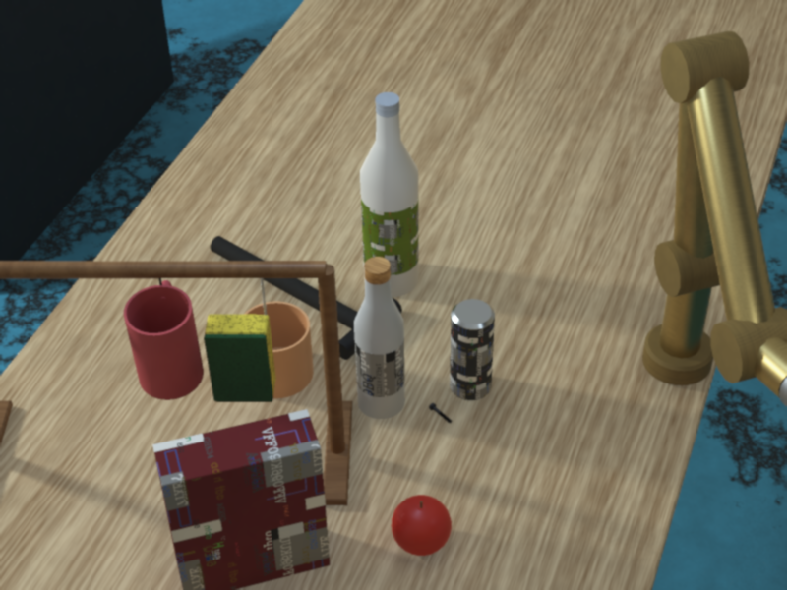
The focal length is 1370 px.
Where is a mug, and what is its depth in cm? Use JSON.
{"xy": [167, 351], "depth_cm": 145.7}
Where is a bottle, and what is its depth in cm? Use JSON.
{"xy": [379, 345], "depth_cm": 162.5}
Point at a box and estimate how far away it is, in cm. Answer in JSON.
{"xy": [245, 502], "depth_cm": 143.6}
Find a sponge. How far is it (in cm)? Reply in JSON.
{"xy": [240, 358], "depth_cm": 150.9}
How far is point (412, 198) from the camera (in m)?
1.779
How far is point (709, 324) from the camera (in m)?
1.828
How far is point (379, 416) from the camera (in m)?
1.711
